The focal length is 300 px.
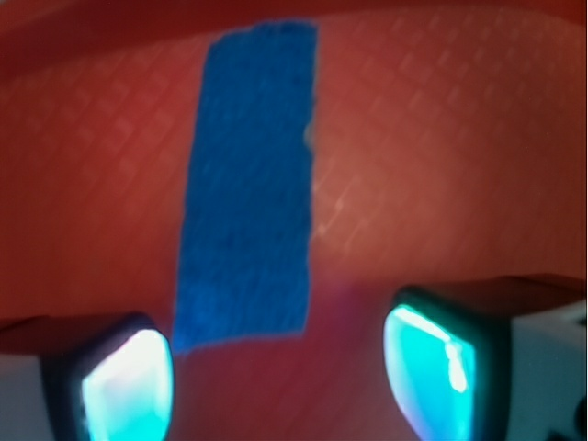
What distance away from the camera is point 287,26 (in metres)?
0.086

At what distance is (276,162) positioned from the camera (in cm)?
8.6

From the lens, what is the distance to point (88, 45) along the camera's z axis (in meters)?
0.085

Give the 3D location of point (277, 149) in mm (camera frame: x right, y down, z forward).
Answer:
(0, -21, 86)

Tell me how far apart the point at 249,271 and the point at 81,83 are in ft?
0.244

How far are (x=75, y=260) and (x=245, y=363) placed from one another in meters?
0.057

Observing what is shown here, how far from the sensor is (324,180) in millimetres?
86

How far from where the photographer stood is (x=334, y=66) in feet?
0.285

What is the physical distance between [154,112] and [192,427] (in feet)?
0.298

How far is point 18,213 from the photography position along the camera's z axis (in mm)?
84

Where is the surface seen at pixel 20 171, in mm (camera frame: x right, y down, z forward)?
(-77, -16, 84)

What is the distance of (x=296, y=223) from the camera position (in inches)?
3.37

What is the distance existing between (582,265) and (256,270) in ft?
0.342

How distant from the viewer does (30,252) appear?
8.3 cm

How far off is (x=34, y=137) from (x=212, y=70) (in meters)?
0.057

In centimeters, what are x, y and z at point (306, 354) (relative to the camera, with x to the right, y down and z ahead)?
(0.8, 3.6, 8.5)

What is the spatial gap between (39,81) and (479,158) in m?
0.134

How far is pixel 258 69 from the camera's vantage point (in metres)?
0.086
